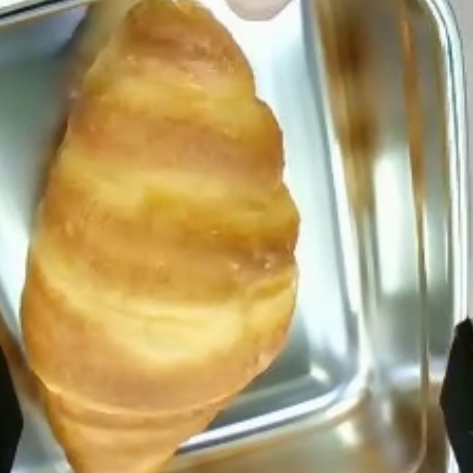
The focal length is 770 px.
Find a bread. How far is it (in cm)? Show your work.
Position in the image: (161, 256)
Endpoints: (34, 229), (296, 267)
Apparent size = sqrt((296 - 34)^2 + (267 - 229)^2) = 265 px
Physical size ≈ 6.0 cm
Depth = focal length * physical size / apparent size = 770 * 6.0 / 265 = 17.4 cm
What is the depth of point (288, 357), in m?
0.23
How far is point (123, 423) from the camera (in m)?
0.18
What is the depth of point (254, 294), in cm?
16.7
